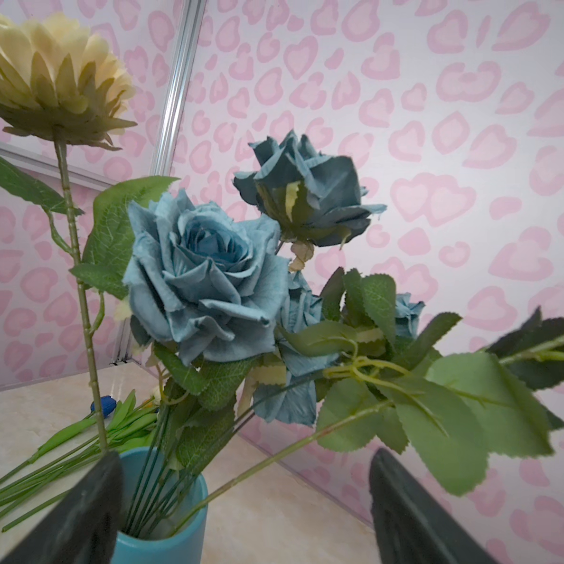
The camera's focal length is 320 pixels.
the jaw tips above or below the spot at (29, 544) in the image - above
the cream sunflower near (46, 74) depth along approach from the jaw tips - 142 mm
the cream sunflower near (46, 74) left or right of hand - left
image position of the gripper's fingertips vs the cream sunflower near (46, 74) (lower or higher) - lower
